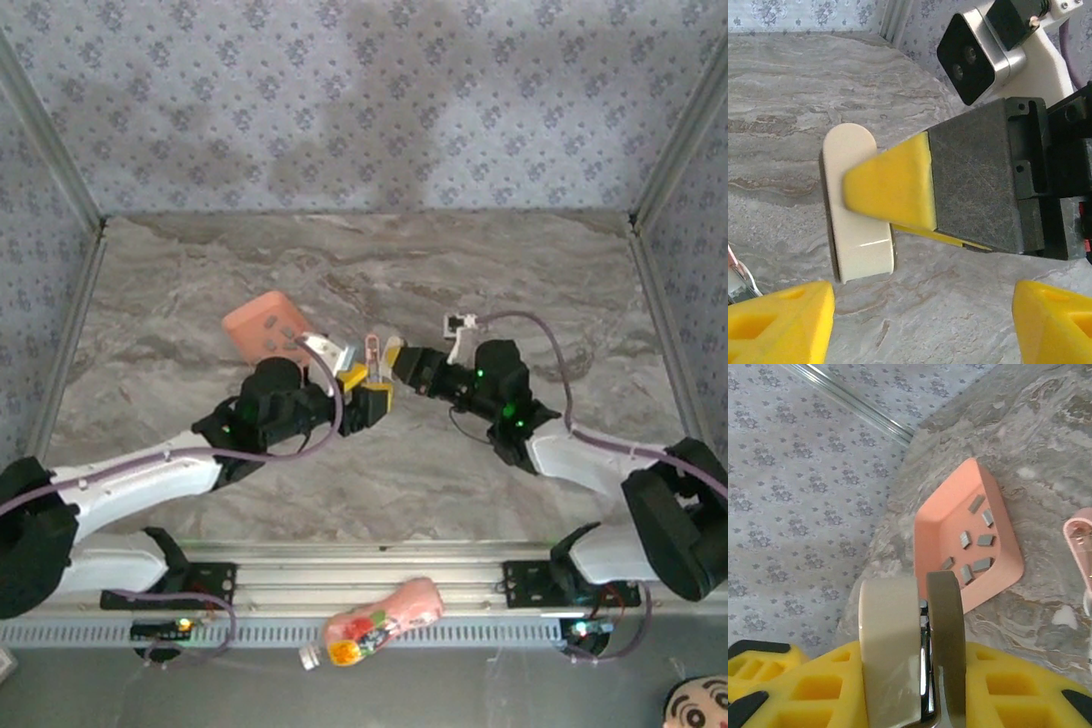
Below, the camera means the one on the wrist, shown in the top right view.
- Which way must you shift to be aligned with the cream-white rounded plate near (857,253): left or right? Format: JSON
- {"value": "left"}
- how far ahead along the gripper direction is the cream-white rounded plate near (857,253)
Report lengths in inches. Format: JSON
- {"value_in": 1.0}
